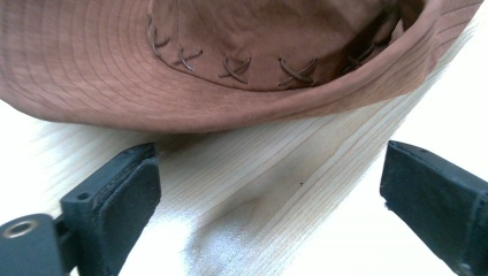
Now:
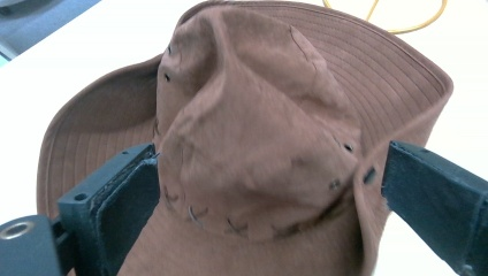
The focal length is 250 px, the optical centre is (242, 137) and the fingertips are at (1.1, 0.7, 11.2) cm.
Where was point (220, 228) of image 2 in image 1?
[215, 71]
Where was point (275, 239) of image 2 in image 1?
[278, 85]
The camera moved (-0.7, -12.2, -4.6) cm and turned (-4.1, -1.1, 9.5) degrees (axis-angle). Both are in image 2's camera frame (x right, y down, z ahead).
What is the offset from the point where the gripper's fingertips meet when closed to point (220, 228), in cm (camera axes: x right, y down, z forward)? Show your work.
Same point in image 1: (215, 71)
Lens distortion: small
Without the rotation = (215, 71) rotated by (4.1, 1.1, -9.5) degrees = (207, 57)
Disparity in y = 57 - 228 = -171 px
Pixels from centre = 57 - 137 = -80 px
Depth = (focal length × move down - pixels from centre × move ahead) / disparity = (250 × (-12.2) - (-80) × (-4.6)) / (-171) = (-3050 - 368) / (-171) = -3418 / (-171) = 20.0 cm
Right of the camera = (x - centre x) × depth / focal length = (220 - 242) × 20.0 / 250 = -1.8 cm
Down from the camera = (y - centre y) × depth / focal length = (228 - 137) × 20.0 / 250 = 7.3 cm
From the fingertips = (right, down, depth) - fingertips = (-1.8, 7.3, 20.0) - (1.1, 0.7, 11.2) = (-2.9, 6.6, 8.8) cm
Between the fingers? no
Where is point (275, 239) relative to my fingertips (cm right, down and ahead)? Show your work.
Same point in image 1: (278, 85)
Lens distortion: small
Without the rotation = (278, 85) rotated by (4.1, 1.1, -9.5) degrees = (273, 60)
Disparity in y = 60 - 239 = -179 px
Pixels from centre = 60 - 137 = -77 px
Depth = (focal length × move down - pixels from centre × move ahead) / disparity = (250 × (-12.2) - (-77) × (-4.6)) / (-179) = (-3050 - 354.2) / (-179) = -3404.2 / (-179) = 19.0 cm
Right of the camera = (x - centre x) × depth / focal length = (275 - 242) × 19.0 / 250 = 2.5 cm
Down from the camera = (y - centre y) × depth / focal length = (239 - 137) × 19.0 / 250 = 7.8 cm
From the fingertips = (right, down, depth) - fingertips = (2.5, 7.8, 19.0) - (1.1, 0.7, 11.2) = (1.4, 7.1, 7.8) cm
Between the fingers? no
